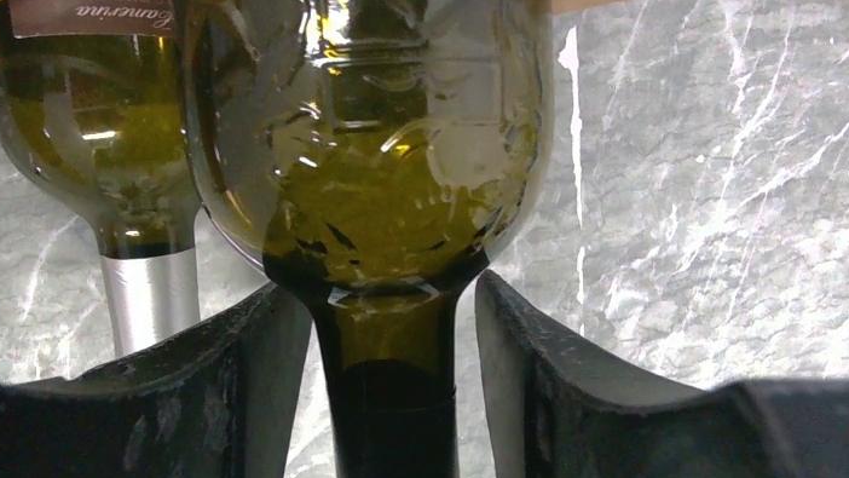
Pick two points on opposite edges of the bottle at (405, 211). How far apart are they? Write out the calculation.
Real size ≈ 6.0 cm
Edges: (208, 211), (524, 211)
Size in the image = 524 − 208 = 316 px
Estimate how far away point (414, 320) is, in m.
0.101
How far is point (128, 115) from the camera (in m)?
0.150
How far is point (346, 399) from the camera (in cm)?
10.6
